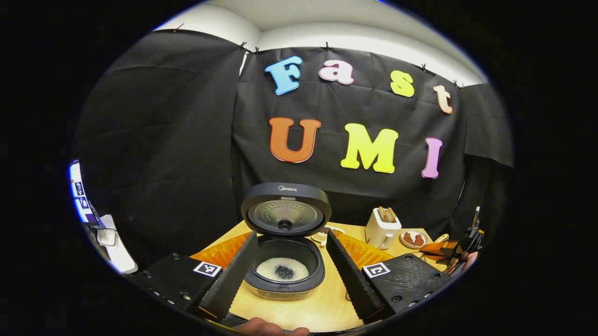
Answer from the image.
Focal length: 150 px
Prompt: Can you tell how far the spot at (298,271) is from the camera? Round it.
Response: about 15 inches

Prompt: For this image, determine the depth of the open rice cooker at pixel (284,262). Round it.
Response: about 17 inches

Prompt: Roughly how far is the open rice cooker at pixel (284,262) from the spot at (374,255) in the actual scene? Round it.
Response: about 18 inches

